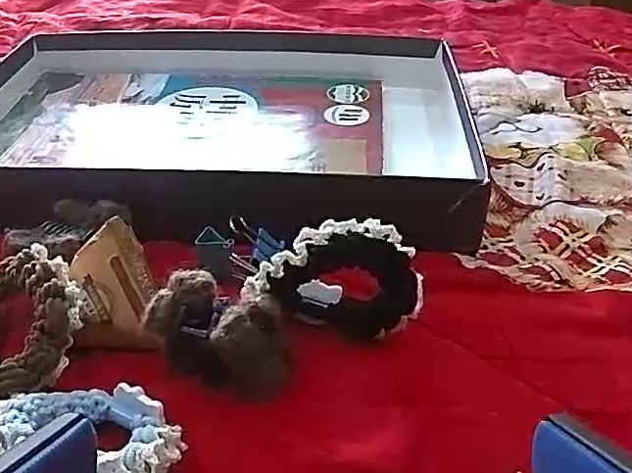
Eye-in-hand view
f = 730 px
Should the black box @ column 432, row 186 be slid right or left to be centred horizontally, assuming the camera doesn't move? Left.
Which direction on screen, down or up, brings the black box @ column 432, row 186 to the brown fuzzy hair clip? Down.
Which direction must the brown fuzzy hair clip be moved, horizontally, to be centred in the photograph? Right.
